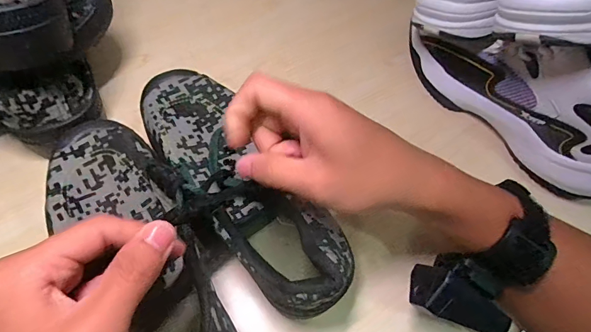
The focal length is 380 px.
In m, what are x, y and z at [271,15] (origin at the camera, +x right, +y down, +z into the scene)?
(-0.029, -0.186, 0.471)

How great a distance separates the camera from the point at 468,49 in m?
0.378

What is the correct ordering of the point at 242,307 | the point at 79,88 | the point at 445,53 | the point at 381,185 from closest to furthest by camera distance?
the point at 381,185, the point at 242,307, the point at 79,88, the point at 445,53

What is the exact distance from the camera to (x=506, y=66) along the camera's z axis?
34.8cm

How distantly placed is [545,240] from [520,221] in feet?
0.065

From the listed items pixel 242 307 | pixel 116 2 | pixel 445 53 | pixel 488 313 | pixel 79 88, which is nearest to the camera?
pixel 488 313

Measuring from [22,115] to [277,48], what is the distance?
25.8 cm

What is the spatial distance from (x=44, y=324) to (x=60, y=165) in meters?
0.181

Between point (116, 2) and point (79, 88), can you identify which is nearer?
point (79, 88)

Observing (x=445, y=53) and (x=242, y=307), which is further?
(x=445, y=53)

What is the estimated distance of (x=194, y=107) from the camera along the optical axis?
0.342 metres

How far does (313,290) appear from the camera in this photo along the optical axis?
235 mm

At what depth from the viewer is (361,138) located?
227 millimetres

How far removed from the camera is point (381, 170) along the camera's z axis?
0.220m

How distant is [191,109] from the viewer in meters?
0.341

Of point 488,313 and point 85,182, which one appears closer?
point 488,313

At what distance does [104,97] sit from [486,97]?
1.251 feet

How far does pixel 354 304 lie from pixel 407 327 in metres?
0.044

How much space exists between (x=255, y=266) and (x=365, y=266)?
0.360 feet

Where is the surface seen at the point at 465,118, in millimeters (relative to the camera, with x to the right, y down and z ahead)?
(177, -49, 398)

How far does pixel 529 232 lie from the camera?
9.46 inches

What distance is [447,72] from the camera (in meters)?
0.403

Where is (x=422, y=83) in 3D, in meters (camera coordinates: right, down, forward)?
(0.141, -0.092, 0.427)
